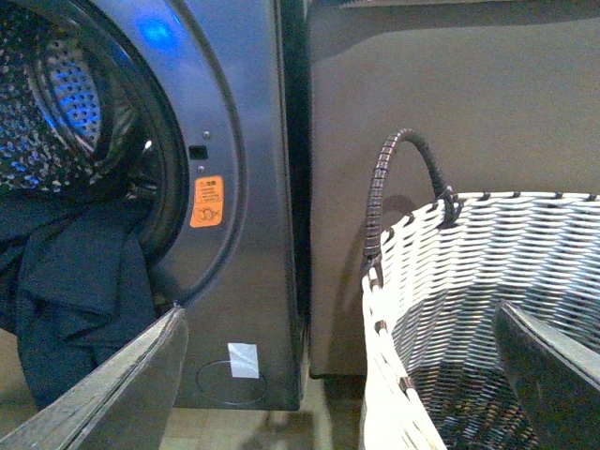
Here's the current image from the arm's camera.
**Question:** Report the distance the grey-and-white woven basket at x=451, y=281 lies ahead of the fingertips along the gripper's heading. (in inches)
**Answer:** 10.3 inches or so.

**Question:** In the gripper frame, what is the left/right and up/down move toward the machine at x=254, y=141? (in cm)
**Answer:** Aligning the claw with the machine at x=254, y=141 in the tool frame takes 5.5 centimetres left and 4.1 centimetres down.

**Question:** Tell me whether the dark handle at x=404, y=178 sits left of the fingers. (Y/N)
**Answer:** N.

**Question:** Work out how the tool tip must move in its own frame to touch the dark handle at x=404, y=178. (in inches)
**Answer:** In the end effector's own frame, reaching the dark handle at x=404, y=178 takes a move of 4.2 inches right, 3.4 inches down and 12.2 inches forward.

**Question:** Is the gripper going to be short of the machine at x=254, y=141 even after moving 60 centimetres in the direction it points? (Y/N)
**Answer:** N.

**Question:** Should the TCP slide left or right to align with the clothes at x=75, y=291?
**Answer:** The answer is left.

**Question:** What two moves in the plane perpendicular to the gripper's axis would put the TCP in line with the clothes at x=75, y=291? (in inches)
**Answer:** To line the gripper up with the clothes at x=75, y=291 in its own frame, it should move 10.9 inches left and 8.5 inches down.

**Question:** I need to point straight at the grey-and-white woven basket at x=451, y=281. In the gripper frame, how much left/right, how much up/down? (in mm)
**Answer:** The alignment correction needed for the grey-and-white woven basket at x=451, y=281 in the gripper frame is 162 millimetres right and 193 millimetres down.

